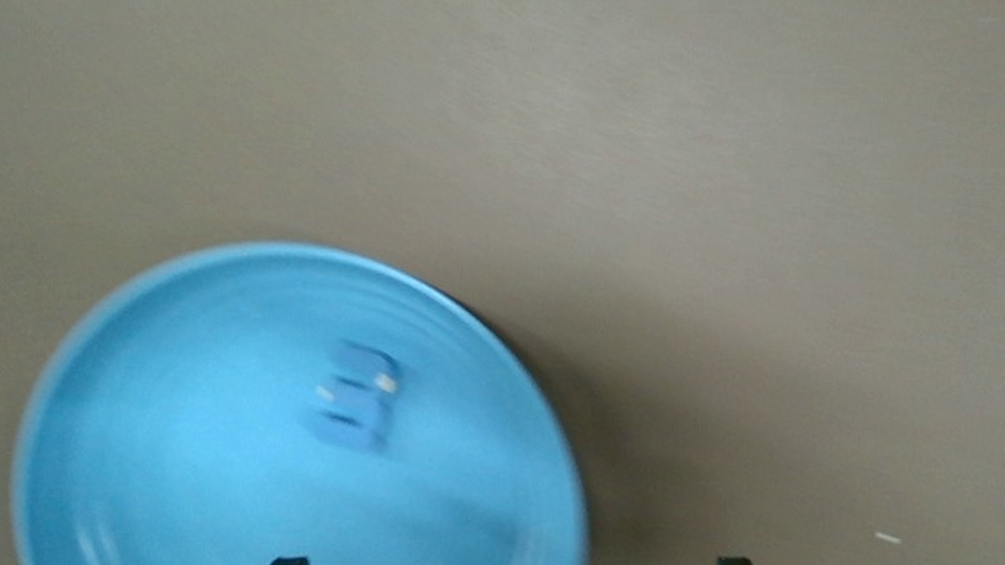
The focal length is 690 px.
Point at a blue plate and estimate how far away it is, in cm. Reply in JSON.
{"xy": [264, 401], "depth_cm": 24.8}
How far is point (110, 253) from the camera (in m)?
0.250
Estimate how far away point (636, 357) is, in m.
0.246
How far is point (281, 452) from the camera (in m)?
0.251
